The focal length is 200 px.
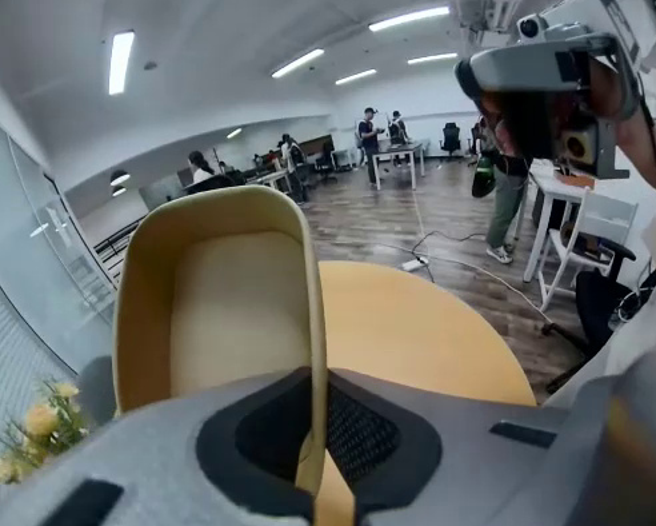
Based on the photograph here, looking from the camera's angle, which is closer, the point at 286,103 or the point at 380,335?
the point at 380,335

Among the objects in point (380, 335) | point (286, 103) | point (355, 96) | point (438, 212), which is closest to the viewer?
point (380, 335)

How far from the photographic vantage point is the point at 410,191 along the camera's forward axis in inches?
143.81

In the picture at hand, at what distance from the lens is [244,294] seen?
132mm

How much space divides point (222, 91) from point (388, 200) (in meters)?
4.272

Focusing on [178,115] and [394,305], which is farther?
[178,115]

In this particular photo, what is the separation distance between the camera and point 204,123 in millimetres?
3348

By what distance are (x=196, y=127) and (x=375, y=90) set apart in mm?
5303

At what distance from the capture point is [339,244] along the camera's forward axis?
256.0cm

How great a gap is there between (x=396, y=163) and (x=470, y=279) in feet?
17.201

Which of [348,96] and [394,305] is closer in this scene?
[394,305]

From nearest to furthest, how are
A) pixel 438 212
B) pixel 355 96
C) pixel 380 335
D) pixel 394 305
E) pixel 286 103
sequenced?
pixel 380 335, pixel 394 305, pixel 438 212, pixel 286 103, pixel 355 96

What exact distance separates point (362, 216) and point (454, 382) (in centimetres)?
299.6

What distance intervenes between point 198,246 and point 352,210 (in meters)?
3.512

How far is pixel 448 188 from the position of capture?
3388 millimetres

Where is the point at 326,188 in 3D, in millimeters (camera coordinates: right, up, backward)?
(-36, 1984, -5216)

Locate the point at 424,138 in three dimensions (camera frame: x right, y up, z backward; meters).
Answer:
(3.060, 3.871, -5.472)

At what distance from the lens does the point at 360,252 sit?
228.8 cm

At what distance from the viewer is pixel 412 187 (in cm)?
380.4

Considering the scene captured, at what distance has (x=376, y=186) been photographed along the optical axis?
4.395 metres

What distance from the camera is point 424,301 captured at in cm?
51.5

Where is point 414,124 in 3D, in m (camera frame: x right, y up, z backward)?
(2.740, 4.286, -5.405)

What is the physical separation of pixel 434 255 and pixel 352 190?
314.7cm
